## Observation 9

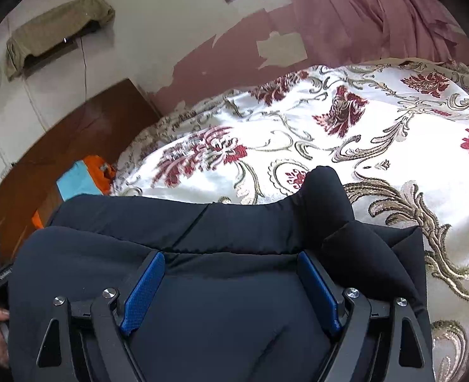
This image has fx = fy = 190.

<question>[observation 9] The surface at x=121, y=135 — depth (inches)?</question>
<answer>It's about 39.5 inches away.</answer>
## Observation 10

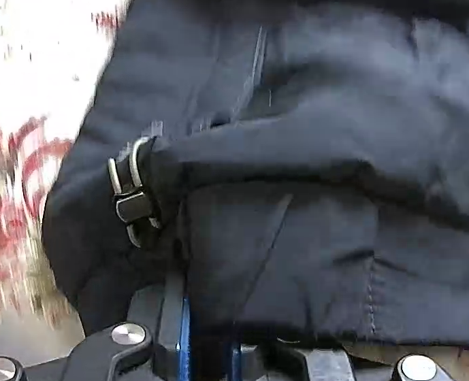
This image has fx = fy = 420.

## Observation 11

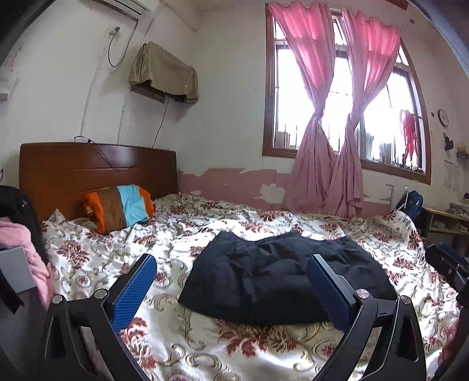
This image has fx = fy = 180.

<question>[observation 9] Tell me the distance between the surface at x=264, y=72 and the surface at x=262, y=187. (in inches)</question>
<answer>It comes to 30.2 inches.</answer>
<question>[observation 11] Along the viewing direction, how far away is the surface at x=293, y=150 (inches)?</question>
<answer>54.0 inches or so.</answer>
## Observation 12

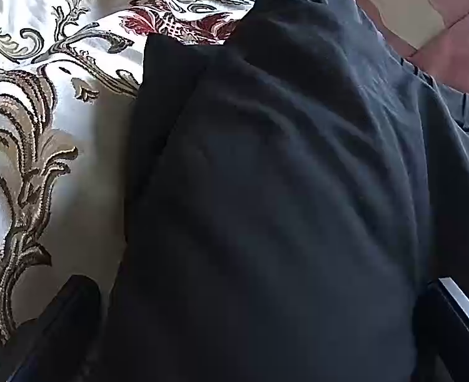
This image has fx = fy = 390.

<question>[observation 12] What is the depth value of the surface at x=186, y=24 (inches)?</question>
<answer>Looks like 13.8 inches.</answer>
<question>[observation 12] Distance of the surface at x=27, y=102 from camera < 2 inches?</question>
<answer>No.</answer>
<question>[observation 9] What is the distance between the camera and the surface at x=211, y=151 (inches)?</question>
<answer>Close to 10.5 inches.</answer>
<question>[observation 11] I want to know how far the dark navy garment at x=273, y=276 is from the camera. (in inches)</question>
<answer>Estimated at 14.4 inches.</answer>
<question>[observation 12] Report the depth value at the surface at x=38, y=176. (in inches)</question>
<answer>Depth: 4.4 inches.</answer>
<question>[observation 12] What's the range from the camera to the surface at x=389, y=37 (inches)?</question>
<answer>That's 37.9 inches.</answer>
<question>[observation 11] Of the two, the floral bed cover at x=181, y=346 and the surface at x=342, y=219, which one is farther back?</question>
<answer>That would be the surface at x=342, y=219.</answer>
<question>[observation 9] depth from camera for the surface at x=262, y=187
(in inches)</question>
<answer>Somewhere near 8.2 inches.</answer>
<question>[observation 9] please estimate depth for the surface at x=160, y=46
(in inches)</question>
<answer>Estimated at 33.2 inches.</answer>
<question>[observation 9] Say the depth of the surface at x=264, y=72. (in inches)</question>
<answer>It's 29.7 inches away.</answer>
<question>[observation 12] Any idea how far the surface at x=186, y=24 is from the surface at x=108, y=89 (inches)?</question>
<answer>That's roughly 8.6 inches.</answer>
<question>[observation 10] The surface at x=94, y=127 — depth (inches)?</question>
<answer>It's about 9.0 inches away.</answer>
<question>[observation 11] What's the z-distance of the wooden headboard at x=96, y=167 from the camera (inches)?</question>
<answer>Roughly 34.7 inches.</answer>
